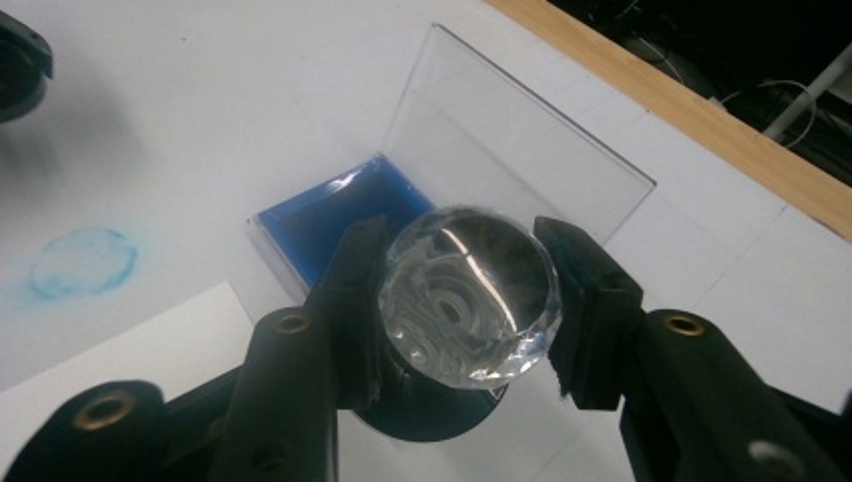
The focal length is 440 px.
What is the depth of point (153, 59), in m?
0.324
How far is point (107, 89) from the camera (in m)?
0.300
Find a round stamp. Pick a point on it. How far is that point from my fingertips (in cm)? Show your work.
Where the fingertips would meet: at (459, 274), depth ≈ 11.2 cm
Round stamp: at (467, 310), depth ≈ 8.5 cm
Forward = object depth − fingertip depth = 8.5 − 11.2 = -2.7 cm
Right of the fingertips ≈ -0.1 cm
Down from the fingertips ≈ 0.5 cm
Distance = √(forward² + right² + down²) = √((-2.7)² + (-0.1)² + 0.5²) = 2.7 cm
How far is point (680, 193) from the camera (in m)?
0.303
